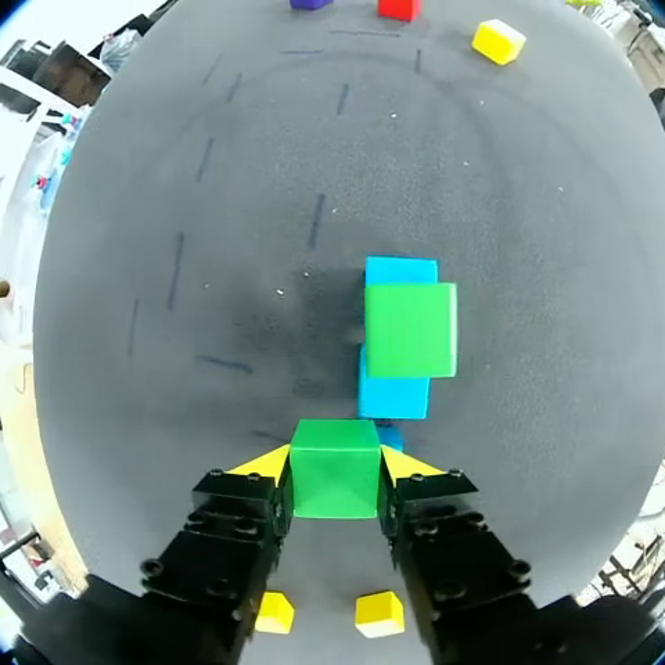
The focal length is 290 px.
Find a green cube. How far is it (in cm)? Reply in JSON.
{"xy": [409, 317], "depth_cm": 9.0}
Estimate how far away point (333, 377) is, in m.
0.154
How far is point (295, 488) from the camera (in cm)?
9.6
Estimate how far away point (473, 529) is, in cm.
5.6
